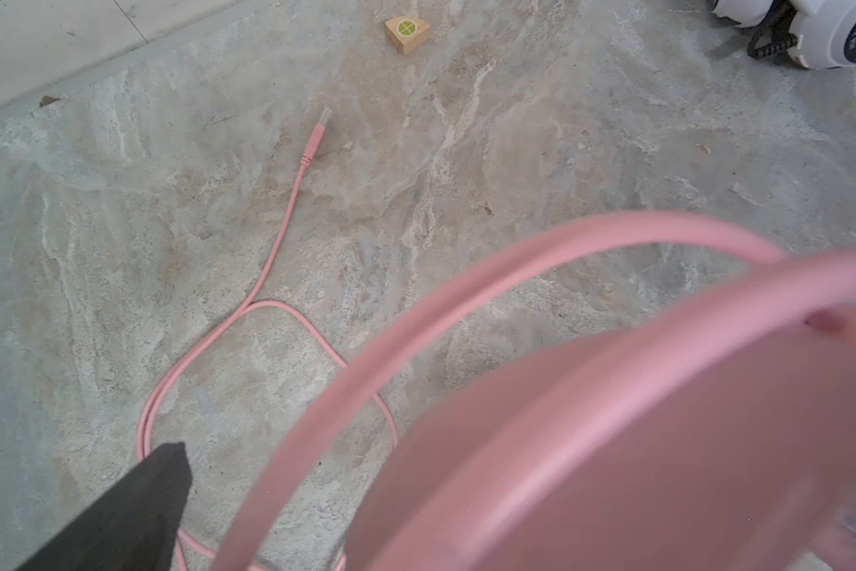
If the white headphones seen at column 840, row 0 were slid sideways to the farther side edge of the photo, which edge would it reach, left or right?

left

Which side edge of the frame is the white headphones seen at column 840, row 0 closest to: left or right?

right

